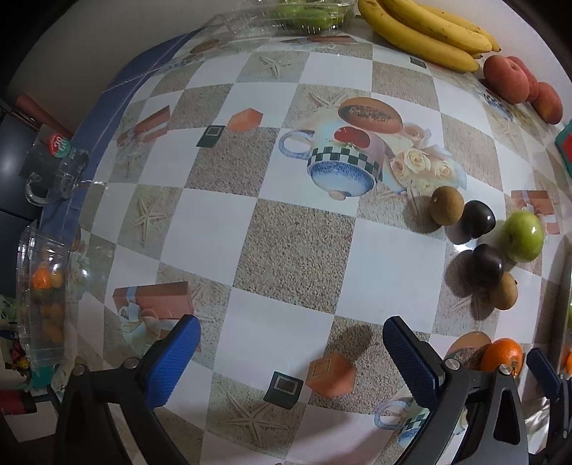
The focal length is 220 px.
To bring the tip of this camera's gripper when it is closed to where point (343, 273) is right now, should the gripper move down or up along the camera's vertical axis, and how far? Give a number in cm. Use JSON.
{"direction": "up", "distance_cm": 2.2}

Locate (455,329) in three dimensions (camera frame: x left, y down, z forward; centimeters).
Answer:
(-11.2, 5.2, 11.0)

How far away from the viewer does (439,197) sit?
0.109 metres

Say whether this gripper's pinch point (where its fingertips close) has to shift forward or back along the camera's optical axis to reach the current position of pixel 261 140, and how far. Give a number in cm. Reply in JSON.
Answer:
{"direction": "forward", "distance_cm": 2.3}

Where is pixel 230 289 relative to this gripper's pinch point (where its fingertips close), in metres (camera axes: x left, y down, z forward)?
(0.038, -0.011, 0.007)

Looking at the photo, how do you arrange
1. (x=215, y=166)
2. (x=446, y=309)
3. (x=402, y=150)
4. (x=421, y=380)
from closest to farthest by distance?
1. (x=421, y=380)
2. (x=446, y=309)
3. (x=402, y=150)
4. (x=215, y=166)

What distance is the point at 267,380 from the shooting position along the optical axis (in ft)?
0.405

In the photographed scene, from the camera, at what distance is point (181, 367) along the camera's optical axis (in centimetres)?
8.1

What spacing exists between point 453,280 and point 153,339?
22.4 cm

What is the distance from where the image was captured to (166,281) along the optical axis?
0.480 ft

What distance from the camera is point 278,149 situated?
15.0cm

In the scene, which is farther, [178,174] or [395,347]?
[178,174]

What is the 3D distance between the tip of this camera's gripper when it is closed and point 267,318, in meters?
0.015

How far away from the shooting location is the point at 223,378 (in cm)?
12.7

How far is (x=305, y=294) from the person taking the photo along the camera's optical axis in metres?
0.130

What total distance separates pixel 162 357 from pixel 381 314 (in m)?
0.118

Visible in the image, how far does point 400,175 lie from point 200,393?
0.699 ft

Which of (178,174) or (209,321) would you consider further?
(178,174)

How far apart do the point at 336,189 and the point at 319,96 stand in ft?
0.308

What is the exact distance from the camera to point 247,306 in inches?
5.29

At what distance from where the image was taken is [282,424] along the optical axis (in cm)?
11.6

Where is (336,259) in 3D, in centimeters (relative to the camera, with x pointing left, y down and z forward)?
(-2.8, 0.5, 13.1)

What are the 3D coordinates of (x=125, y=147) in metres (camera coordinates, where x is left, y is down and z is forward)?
(0.197, -0.124, 0.185)

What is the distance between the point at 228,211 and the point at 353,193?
0.282ft

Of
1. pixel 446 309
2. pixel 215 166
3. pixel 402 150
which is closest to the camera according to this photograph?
pixel 446 309

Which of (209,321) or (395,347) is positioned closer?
(395,347)
